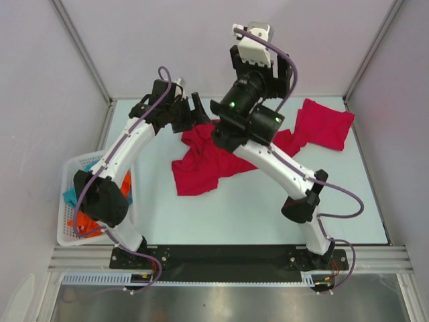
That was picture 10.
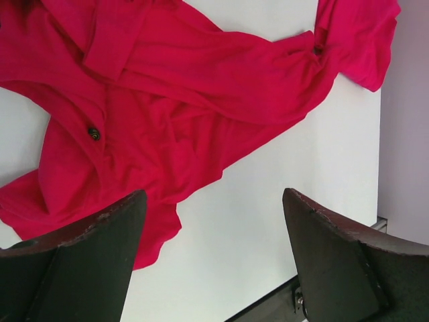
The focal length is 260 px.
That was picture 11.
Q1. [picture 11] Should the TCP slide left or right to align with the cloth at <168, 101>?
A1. Left

